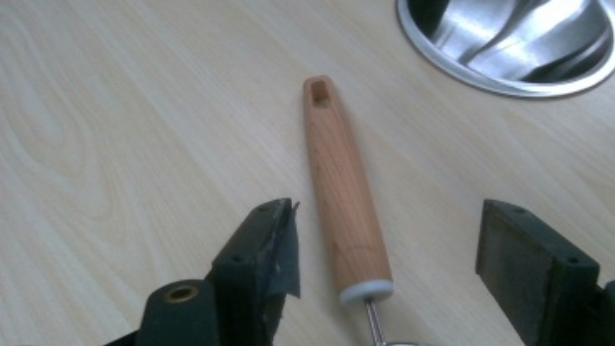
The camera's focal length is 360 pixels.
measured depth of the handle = 14.6 cm
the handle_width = 2.2 cm
